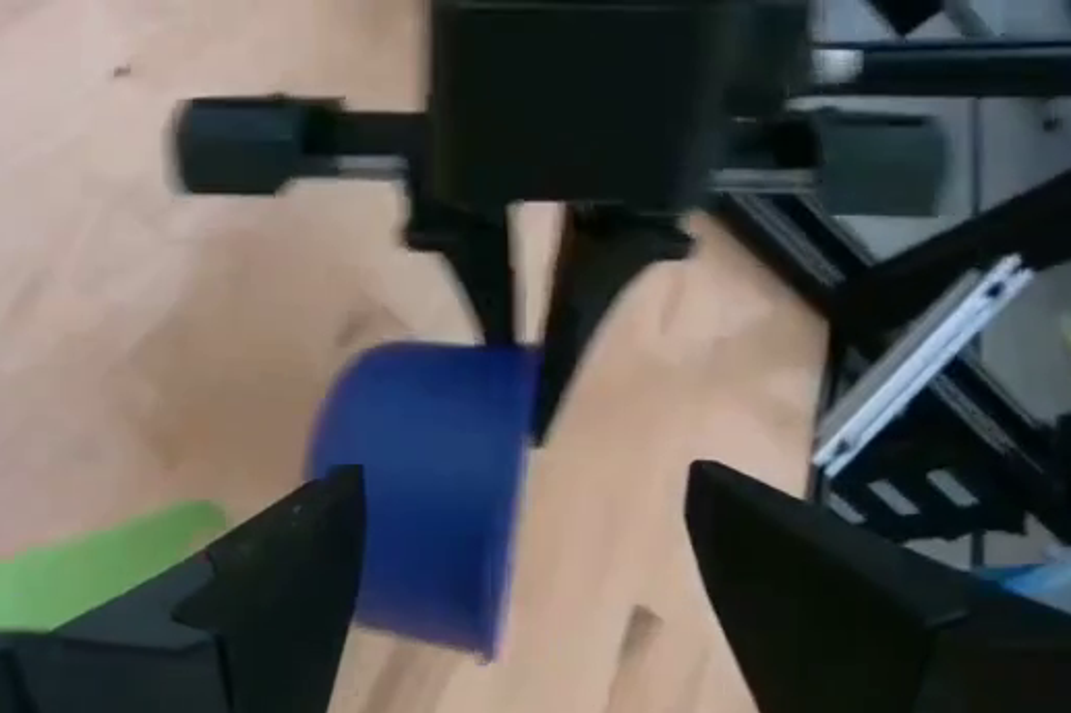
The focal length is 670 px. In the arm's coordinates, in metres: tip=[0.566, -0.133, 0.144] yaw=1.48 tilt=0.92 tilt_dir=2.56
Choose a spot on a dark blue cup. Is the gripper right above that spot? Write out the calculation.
Dark blue cup: at (417, 488)
Going straight down, the gripper lands at: (436, 529)
Error right in the picture ~ -0.003 m
Error up in the picture ~ 0.009 m
Picture right, in the arm's axes = (cos(yaw), sin(yaw)) = (cos(1.48), sin(1.48)) = (0.091, 0.996)
Picture up, in the arm's axes = (-sin(yaw), cos(yaw)) = (-0.996, 0.091)
Move = error right * picture right + error up * picture up = -0.003 * (0.091, 0.996) + 0.009 * (-0.996, 0.091) = (-0.009, -0.002) m
New position = tip + move = (0.566, -0.133) + (-0.009, -0.002) = (0.557, -0.135) m
Distance to move = sqrt((-0.009)**2 + (-0.002)**2) = 0.009 m
Lined up (within 0.02 m)? 0.009 < 0.02, so yes
